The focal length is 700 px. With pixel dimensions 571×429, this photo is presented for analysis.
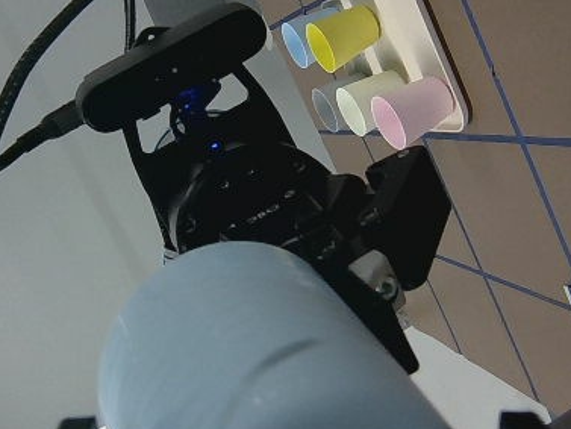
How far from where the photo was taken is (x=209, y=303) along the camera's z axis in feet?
0.53

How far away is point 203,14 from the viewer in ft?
1.00

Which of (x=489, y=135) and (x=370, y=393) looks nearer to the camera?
(x=370, y=393)

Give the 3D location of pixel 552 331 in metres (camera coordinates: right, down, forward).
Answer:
(0.364, 0.159, 0.998)

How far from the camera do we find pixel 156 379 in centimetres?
15.1

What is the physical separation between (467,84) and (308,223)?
66.5 cm

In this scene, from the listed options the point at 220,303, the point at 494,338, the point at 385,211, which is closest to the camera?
the point at 220,303

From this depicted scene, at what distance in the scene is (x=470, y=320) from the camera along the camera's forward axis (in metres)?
1.26

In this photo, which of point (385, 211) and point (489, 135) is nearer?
point (385, 211)

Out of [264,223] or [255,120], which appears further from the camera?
[255,120]

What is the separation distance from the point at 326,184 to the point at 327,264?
62 mm

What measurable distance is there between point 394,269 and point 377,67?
0.87 meters

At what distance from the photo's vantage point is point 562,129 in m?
0.74

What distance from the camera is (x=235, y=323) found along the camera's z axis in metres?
0.15

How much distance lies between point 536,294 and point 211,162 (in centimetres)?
80.2

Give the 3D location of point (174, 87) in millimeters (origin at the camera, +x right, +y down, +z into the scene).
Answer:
(-47, -54, 296)

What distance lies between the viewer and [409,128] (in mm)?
887

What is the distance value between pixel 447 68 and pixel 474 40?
80 millimetres

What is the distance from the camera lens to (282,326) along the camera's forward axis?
15.1cm

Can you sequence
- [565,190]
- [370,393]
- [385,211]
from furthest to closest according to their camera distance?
[565,190] → [385,211] → [370,393]

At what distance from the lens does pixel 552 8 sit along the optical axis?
65.8 centimetres

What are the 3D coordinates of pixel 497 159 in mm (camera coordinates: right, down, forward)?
(263, -68, 893)

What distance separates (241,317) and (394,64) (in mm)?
895
